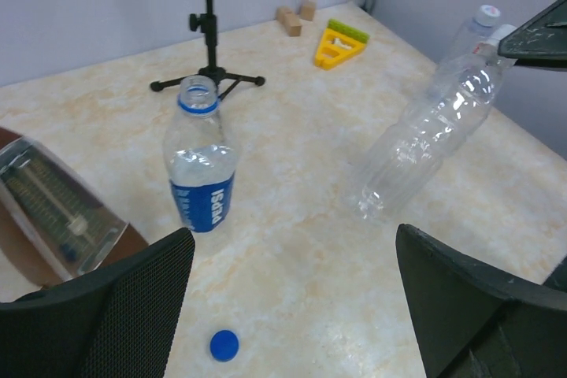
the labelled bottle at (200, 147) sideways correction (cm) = 7.8 left
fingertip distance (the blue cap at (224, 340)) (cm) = 26.0
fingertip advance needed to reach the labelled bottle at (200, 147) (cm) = 12.5
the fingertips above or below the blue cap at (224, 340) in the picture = above
